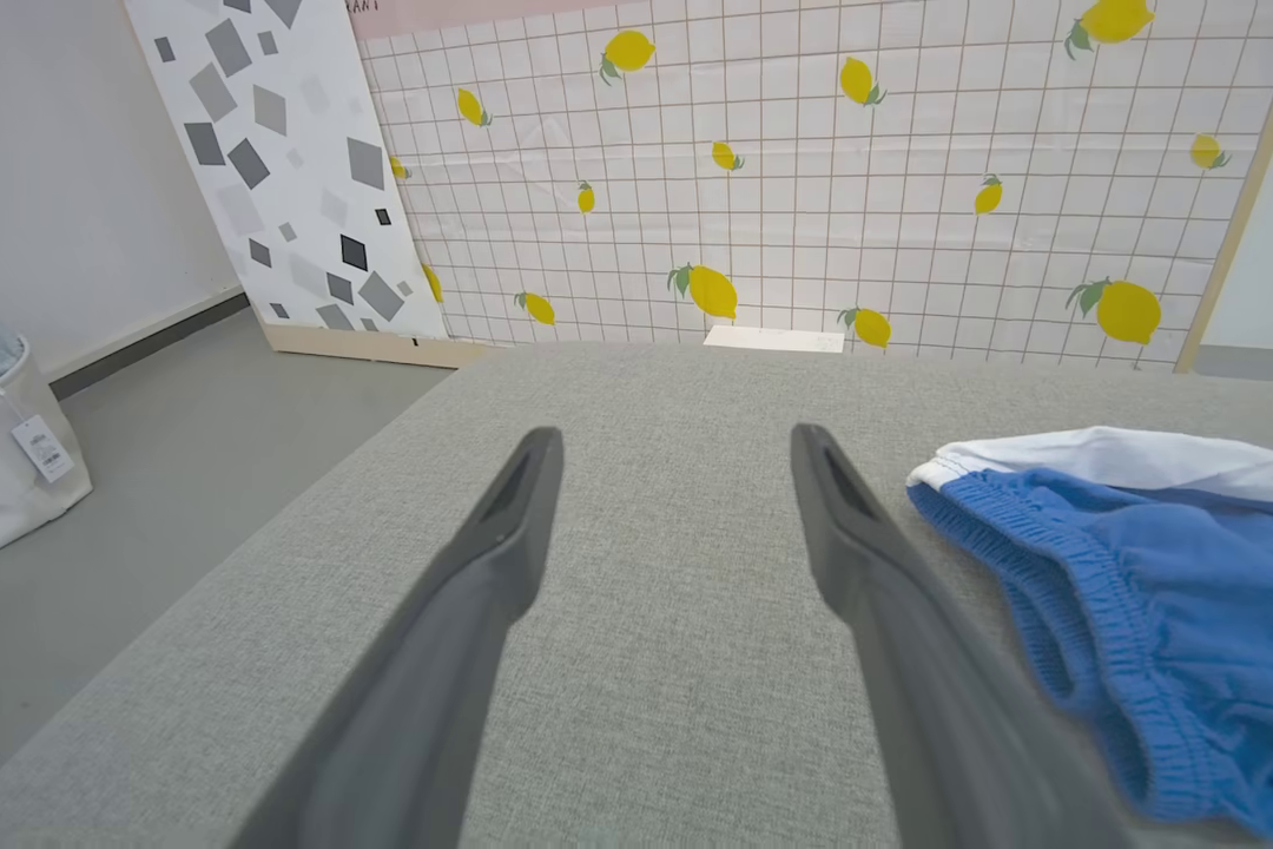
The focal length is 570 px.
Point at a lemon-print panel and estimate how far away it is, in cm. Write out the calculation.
Location: (844, 177)
Edges: (397, 185), (1245, 185)
Apparent size = 1245 - 397 = 848 px
True size ~ 127.0 cm
Distance from the camera = focal length * true size / apparent size = 570 * 127.0 / 848 = 85.4 cm
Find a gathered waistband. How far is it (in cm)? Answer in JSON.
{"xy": [1080, 614], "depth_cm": 18.9}
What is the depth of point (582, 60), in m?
0.839
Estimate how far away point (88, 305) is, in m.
1.427
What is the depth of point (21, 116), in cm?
122.8
